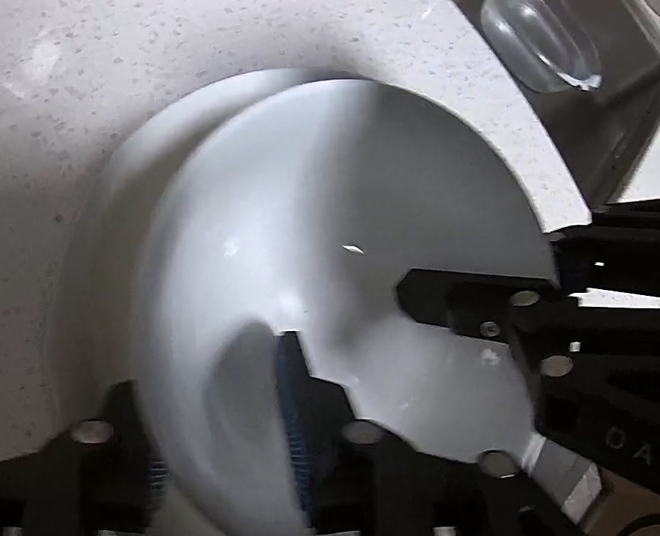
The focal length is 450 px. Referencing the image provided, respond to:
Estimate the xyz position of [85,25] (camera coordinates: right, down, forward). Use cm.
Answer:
(-8.5, -8.8, 12.9)

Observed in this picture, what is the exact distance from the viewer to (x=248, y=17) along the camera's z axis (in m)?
0.159

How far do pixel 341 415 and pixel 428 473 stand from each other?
0.077ft

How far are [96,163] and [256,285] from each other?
6.2 cm

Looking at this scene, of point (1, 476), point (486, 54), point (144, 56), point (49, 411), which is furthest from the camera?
point (486, 54)

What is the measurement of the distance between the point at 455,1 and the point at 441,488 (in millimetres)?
711

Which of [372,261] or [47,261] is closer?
[47,261]

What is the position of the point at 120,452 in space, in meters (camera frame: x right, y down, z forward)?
(-0.037, 0.035, 0.073)

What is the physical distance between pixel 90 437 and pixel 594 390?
0.102 metres

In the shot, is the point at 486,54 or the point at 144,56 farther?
the point at 486,54

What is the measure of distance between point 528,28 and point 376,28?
0.594 metres

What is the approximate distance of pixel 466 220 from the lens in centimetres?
14.2

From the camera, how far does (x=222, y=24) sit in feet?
0.501

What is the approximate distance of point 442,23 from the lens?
0.208 m

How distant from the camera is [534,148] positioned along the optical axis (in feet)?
0.709

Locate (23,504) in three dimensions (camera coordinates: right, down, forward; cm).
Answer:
(-4.8, 4.1, 5.5)

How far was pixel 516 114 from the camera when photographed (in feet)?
0.710

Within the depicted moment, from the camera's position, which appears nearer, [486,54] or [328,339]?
[328,339]

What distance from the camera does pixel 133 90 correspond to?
13.2 cm

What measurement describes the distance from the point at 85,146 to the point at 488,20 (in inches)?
25.11

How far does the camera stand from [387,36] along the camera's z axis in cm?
18.8

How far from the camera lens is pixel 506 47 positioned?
0.569m

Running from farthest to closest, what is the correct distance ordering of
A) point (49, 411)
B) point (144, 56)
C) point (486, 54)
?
point (486, 54) → point (144, 56) → point (49, 411)
